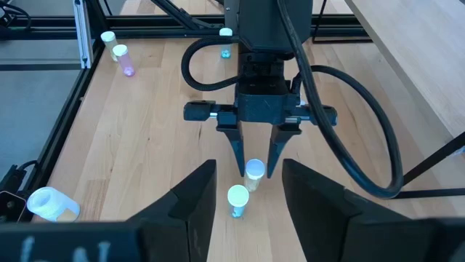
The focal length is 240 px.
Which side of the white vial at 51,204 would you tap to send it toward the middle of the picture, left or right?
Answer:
left
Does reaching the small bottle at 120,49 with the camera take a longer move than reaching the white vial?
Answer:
yes
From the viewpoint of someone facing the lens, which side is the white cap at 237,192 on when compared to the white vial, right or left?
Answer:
left
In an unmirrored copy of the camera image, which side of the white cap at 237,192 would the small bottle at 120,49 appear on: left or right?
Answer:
left
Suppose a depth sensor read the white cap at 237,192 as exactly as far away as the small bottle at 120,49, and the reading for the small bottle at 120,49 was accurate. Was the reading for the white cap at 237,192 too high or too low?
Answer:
too high
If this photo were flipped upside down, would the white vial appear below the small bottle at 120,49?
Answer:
no
